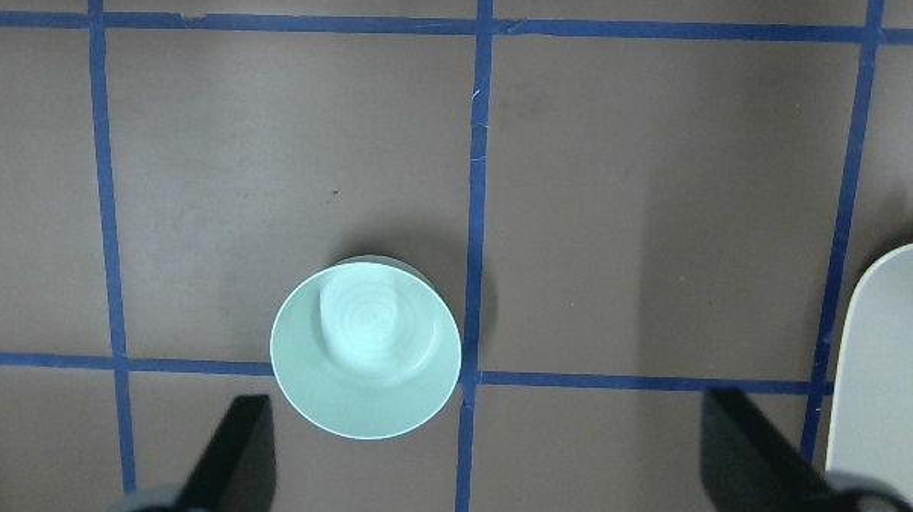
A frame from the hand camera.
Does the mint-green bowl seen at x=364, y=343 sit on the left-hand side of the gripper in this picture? Yes.
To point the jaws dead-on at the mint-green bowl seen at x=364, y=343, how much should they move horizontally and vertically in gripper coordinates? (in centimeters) Move the gripper 5.8 centimeters to the left and 10.8 centimeters down.
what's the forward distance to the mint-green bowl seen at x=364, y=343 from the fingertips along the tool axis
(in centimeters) Close to 31.4 centimeters.
